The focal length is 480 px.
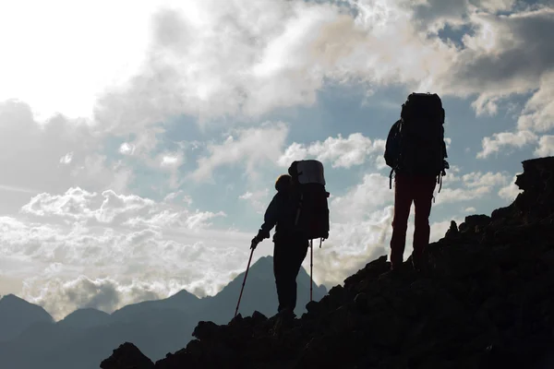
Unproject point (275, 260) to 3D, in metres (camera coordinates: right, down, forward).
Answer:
(-0.04, 2.01, 12.59)

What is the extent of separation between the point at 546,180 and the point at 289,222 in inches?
239

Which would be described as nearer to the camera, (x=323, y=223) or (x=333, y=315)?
(x=333, y=315)

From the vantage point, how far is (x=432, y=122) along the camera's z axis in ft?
33.1

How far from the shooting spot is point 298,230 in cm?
1262

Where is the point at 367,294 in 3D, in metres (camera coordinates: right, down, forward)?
(1.63, 1.97, 8.55)

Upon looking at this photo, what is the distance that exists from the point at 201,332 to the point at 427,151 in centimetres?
597

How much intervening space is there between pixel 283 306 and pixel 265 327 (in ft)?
7.77

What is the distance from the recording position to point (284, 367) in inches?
310

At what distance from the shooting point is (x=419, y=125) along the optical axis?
10039 millimetres

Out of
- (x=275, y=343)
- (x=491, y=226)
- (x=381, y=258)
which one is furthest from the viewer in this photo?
(x=381, y=258)

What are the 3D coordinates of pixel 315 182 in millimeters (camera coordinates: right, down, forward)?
(1040, -63, 12969)

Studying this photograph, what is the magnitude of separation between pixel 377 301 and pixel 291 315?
2808mm

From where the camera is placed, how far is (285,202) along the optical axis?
12812 millimetres

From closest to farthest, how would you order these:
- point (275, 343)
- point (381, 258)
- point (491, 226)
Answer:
1. point (275, 343)
2. point (491, 226)
3. point (381, 258)

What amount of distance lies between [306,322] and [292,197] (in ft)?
13.3

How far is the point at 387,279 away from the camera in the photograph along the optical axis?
934 centimetres

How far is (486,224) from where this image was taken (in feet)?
39.5

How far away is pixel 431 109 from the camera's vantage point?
10055 mm

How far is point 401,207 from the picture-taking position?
1044 centimetres

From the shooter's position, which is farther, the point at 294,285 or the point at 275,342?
the point at 294,285

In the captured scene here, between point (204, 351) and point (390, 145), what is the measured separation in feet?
18.9

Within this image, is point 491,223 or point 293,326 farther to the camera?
point 491,223
